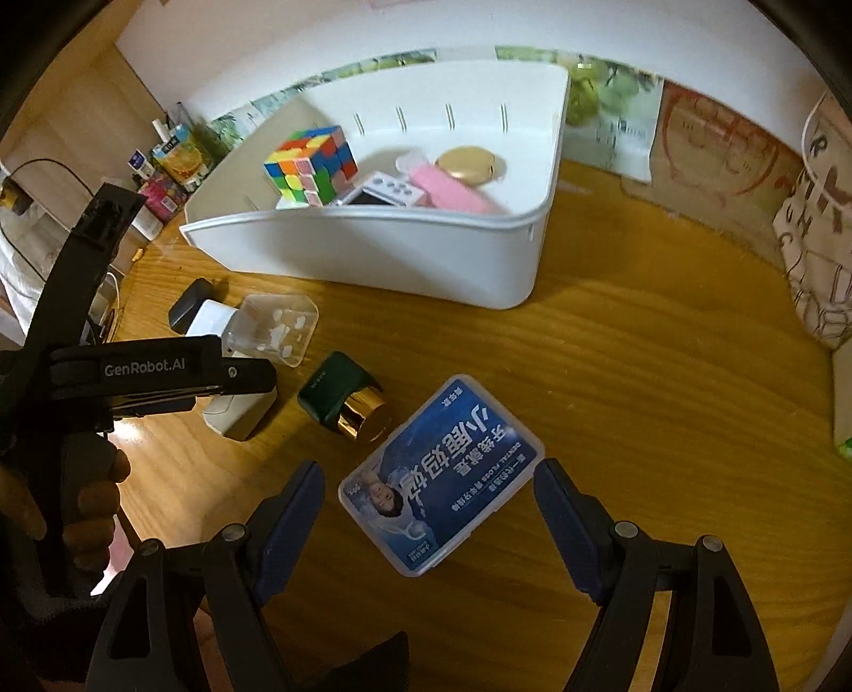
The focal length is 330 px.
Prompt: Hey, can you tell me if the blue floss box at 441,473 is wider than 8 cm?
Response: no

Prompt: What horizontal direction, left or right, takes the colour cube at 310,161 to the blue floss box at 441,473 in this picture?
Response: right

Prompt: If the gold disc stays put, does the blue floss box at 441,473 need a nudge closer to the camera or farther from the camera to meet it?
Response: farther

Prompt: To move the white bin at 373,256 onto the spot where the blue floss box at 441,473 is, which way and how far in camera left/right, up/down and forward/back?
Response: right by 3.8 cm, down by 11.3 cm, back by 3.8 cm

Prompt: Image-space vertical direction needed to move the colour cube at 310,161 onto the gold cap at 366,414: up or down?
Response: down

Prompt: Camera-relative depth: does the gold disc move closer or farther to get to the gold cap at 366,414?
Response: closer

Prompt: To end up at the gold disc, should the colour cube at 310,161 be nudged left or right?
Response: right

